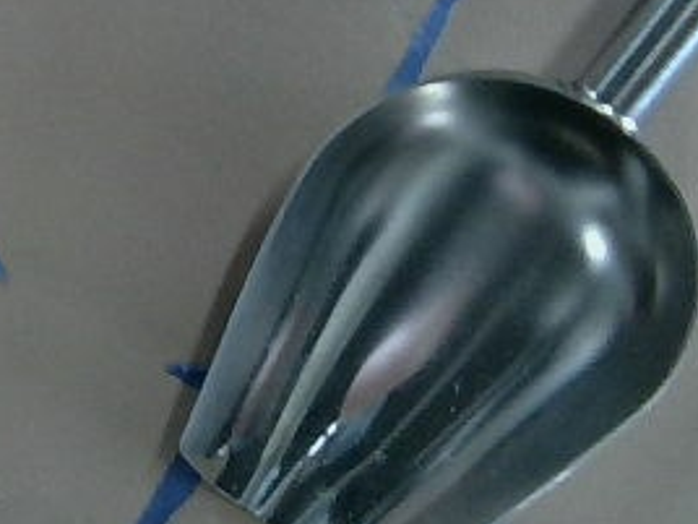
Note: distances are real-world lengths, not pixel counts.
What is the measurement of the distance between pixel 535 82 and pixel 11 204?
14.9 centimetres

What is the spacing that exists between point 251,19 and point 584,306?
0.376 ft

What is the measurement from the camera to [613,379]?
0.999 feet

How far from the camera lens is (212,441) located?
326mm

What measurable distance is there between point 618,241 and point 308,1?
0.333ft

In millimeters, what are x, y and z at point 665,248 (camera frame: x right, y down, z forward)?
(73, -3, 296)

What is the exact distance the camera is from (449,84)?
0.946 feet

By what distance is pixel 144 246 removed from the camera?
1.100 ft

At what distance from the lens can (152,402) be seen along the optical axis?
0.342 meters

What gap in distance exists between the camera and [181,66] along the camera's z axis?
1.074 ft

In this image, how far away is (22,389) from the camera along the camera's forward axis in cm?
34.4

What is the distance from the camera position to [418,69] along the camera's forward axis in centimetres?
32.3

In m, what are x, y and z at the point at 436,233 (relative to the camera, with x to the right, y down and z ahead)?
(0.021, -0.007, 0.300)

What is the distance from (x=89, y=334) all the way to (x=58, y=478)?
44 millimetres

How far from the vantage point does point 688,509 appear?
0.340 m

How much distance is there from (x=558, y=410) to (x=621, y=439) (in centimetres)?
3.9

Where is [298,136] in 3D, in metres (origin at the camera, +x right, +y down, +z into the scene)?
(-0.014, -0.034, 0.328)

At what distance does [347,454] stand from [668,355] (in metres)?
0.082
